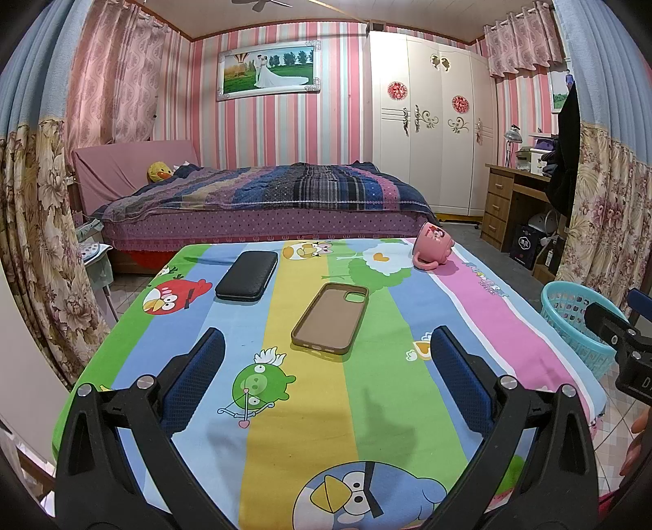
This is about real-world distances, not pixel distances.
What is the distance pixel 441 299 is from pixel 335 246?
0.260m

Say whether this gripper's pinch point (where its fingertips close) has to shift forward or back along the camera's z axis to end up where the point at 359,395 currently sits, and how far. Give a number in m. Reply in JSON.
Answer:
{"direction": "forward", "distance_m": 0.097}

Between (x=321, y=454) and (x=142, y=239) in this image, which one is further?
(x=142, y=239)

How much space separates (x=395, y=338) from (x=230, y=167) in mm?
3258

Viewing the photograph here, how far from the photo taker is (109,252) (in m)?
1.273

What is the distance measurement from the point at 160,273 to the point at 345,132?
2.935 meters

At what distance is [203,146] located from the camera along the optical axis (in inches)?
111.37

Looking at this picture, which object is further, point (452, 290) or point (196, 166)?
point (196, 166)

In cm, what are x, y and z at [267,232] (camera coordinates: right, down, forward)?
(-29.5, -13.6, 124.1)

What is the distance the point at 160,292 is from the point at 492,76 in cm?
352.3

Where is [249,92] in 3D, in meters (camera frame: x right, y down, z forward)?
(-0.970, -2.097, 2.569)

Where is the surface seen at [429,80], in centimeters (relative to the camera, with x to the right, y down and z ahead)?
(110.5, -191.9, 203.2)

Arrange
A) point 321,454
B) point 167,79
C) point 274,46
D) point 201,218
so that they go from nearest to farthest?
point 321,454 → point 201,218 → point 167,79 → point 274,46

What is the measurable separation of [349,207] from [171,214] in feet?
3.159

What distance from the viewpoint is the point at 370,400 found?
22.1 centimetres

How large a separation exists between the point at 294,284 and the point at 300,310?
0.076 metres

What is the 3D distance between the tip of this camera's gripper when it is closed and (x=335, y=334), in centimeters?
18.9

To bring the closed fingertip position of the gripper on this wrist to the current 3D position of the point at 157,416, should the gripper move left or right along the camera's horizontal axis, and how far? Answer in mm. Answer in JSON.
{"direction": "left", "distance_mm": 49}

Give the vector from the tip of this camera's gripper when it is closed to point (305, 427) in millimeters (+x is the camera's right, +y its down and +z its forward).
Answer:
(-19, 120, 63)

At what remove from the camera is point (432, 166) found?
242.2 cm

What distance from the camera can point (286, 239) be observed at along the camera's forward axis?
1260 millimetres

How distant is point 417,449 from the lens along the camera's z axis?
16.4 cm

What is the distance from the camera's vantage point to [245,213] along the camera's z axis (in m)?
1.204

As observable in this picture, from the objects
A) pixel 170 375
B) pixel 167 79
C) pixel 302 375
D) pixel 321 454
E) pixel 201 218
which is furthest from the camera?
pixel 167 79

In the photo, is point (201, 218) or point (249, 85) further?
point (249, 85)

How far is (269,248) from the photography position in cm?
55.2

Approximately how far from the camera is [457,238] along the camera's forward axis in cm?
213.6
